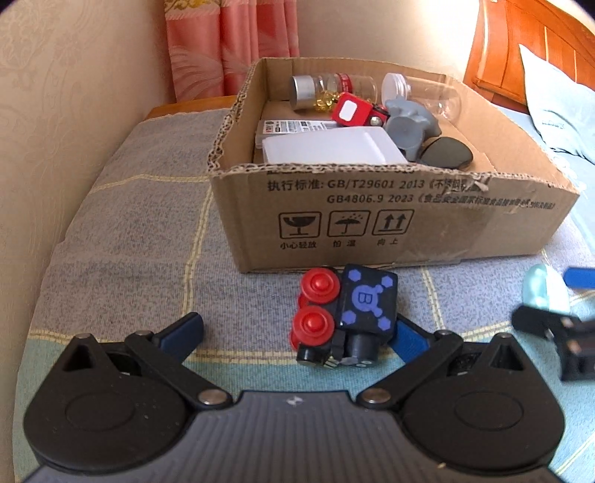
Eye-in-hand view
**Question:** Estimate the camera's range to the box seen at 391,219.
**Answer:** 0.133 m

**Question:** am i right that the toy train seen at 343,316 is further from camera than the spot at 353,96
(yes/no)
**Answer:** no

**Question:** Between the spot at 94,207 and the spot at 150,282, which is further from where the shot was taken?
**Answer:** the spot at 94,207

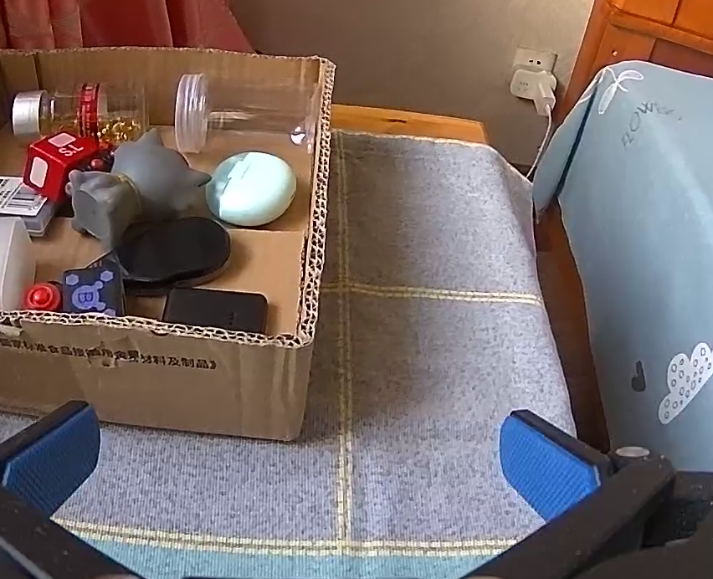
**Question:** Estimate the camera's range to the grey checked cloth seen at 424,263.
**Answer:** 0.381 m

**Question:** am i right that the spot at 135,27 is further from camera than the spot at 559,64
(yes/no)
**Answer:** no

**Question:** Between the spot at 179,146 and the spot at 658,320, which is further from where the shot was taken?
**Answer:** the spot at 658,320

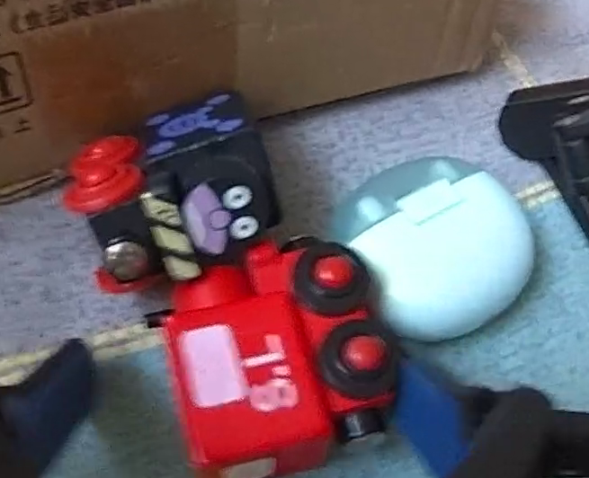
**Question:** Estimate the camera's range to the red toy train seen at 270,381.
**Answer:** 0.138 m

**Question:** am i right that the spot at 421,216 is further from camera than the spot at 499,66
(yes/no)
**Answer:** no

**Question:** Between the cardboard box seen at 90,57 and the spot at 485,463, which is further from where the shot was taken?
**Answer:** the cardboard box seen at 90,57

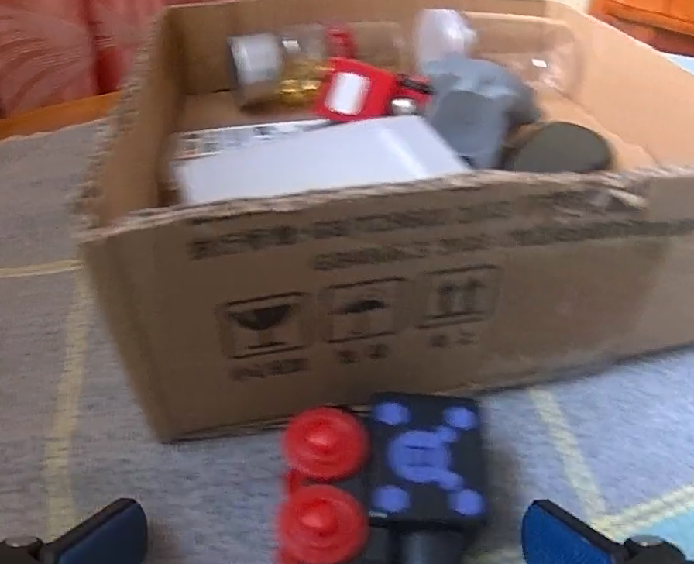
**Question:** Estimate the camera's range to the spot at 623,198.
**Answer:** 0.133 m

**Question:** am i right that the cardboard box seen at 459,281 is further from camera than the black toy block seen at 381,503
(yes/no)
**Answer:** yes

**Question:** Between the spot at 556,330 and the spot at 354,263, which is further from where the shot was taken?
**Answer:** the spot at 556,330

